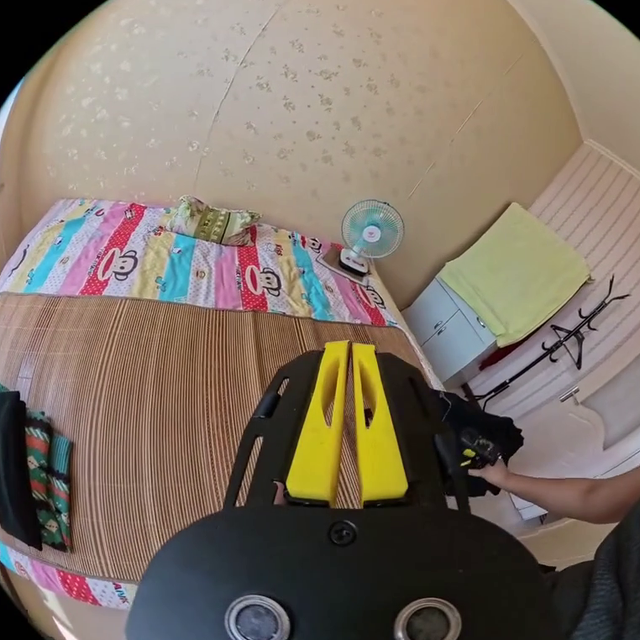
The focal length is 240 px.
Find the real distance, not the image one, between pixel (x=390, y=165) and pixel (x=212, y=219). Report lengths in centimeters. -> About 98.7 cm.
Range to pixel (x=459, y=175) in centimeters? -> About 125.4 cm.
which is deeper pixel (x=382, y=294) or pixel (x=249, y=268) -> Pixel (x=382, y=294).
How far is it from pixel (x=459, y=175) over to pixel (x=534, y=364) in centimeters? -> About 161.3 cm.
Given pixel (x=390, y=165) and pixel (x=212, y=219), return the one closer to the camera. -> Pixel (x=212, y=219).
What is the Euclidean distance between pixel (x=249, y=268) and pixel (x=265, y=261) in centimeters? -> About 10.7 cm.
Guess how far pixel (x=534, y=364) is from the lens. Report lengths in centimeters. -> About 141.4 cm.
